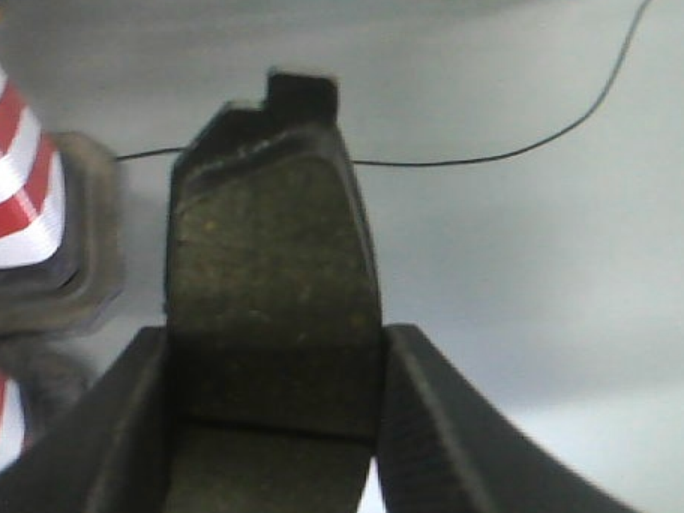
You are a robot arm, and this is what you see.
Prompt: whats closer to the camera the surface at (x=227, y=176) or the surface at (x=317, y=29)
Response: the surface at (x=227, y=176)

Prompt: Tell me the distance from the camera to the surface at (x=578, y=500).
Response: 0.081m

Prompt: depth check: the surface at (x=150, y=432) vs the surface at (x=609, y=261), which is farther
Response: the surface at (x=609, y=261)

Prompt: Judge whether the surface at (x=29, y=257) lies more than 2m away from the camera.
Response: nope

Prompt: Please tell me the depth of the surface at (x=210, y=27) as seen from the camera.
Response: 1.496m

